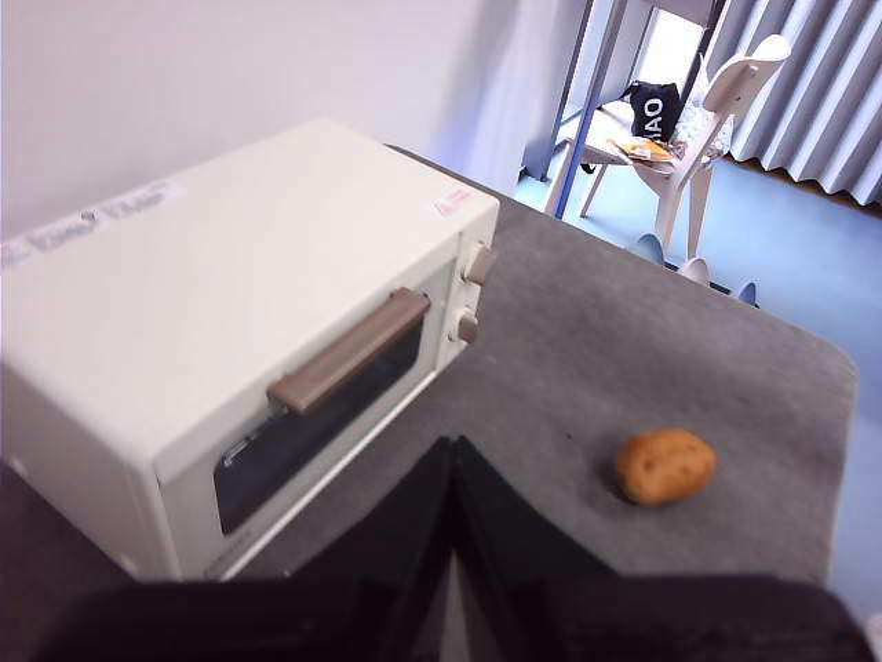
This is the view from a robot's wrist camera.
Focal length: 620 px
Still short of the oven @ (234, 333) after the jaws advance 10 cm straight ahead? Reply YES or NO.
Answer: YES
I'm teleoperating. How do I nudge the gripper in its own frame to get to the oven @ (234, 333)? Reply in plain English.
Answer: Using the gripper's own axes, the move from the fingertips to the oven @ (234, 333) is 0.131 m to the left, 0.061 m down and 0.246 m forward.
